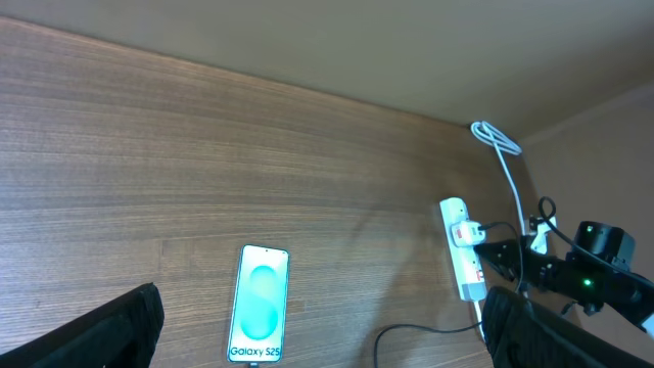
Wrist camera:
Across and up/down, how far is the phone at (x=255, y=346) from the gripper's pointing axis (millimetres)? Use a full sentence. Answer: In the gripper's frame, pointing the fingers straight at the phone at (x=255, y=346) calls for a shift of 90 mm left and 293 mm down.
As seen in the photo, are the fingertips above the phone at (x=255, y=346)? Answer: Yes.
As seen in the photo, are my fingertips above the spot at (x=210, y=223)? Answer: No.
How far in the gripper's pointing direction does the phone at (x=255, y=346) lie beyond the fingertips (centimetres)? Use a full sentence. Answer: Counting only the direction the gripper points, the phone at (x=255, y=346) is ahead of the jaw tips by 21.3 cm.
